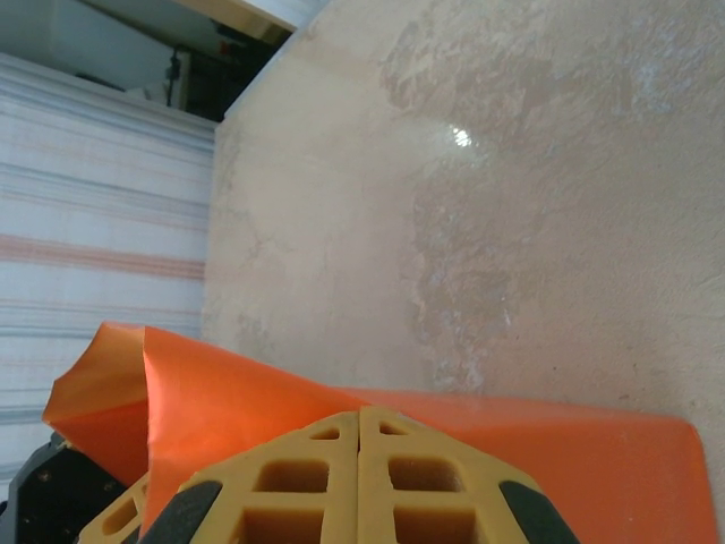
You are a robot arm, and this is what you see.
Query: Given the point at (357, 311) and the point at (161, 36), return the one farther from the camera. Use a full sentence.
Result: Of the pair the point at (357, 311) and the point at (161, 36), the one farther out is the point at (161, 36).
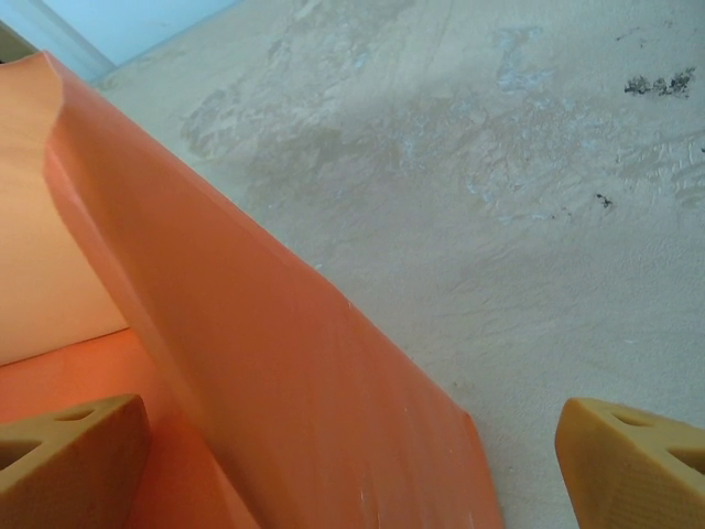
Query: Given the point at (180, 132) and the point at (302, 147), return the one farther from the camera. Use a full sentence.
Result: Of the pair the point at (180, 132) and the point at (302, 147), the one farther out is the point at (180, 132).
